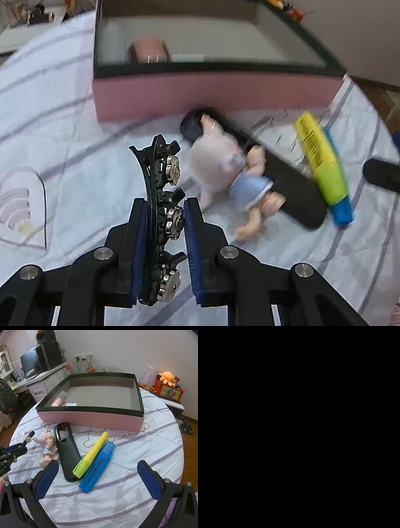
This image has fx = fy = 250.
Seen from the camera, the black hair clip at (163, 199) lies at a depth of 12.3 cm.
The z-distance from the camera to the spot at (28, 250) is 12.5 cm.
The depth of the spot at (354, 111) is 29.9 cm.
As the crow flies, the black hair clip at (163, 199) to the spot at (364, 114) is 33.1 cm.
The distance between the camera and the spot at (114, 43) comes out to 23.3 cm.
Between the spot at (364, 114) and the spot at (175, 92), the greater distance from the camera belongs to the spot at (364, 114).
